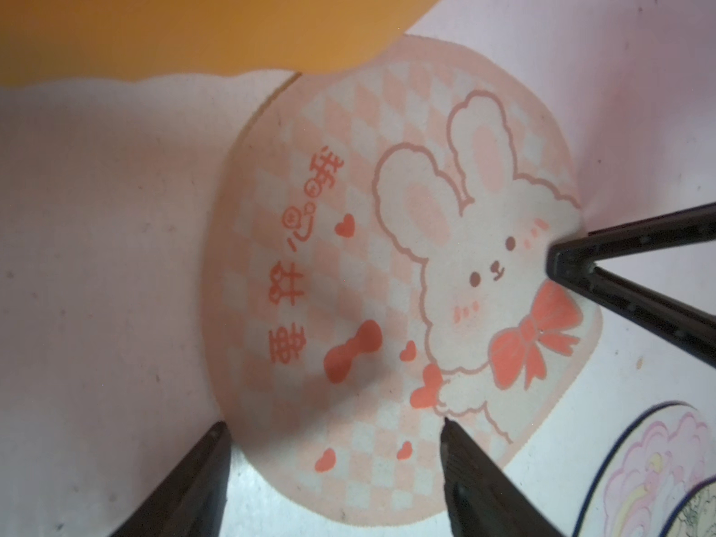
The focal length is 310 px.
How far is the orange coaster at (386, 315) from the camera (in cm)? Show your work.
True span ≈ 16.6 cm
Edge pixels: (352, 70), (436, 513)
Span in pixels = sqrt((436 - 352)^2 + (513 - 70)^2) = 451 px
Depth = focal length * true span / span in pixels = 310 * 16.6 / 451 = 11.4 cm
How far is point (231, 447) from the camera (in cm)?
9.7
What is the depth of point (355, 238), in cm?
10.7
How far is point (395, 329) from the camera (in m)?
0.116
